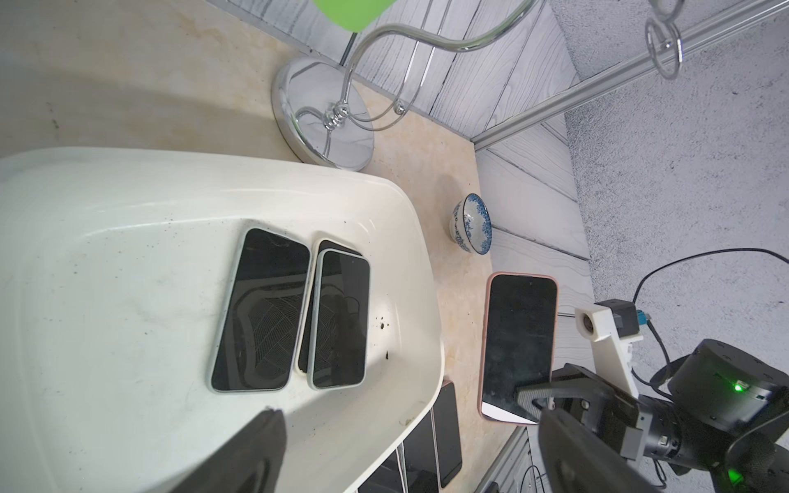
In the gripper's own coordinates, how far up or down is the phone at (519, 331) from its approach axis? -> Down by 0.083 m
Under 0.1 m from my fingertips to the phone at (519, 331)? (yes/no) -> No
